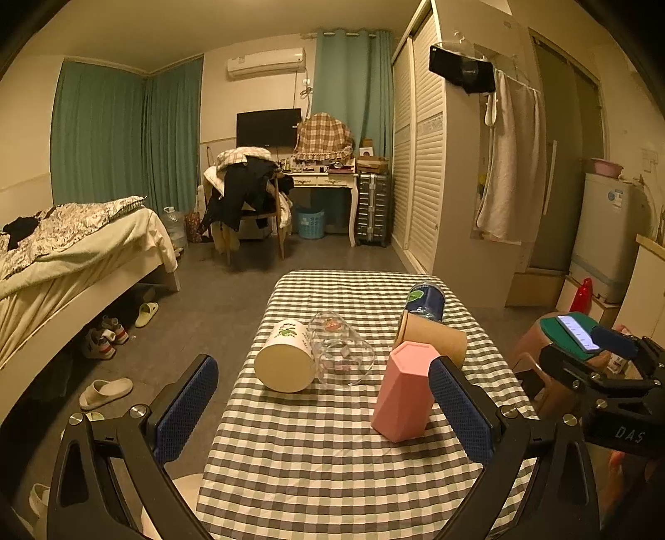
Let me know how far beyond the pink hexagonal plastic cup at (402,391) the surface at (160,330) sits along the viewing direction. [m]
0.972
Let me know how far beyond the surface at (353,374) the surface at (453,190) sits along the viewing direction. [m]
0.801
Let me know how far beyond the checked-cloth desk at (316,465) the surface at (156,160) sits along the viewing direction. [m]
2.412
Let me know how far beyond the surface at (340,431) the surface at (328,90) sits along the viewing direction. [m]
1.911
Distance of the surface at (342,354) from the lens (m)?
0.351
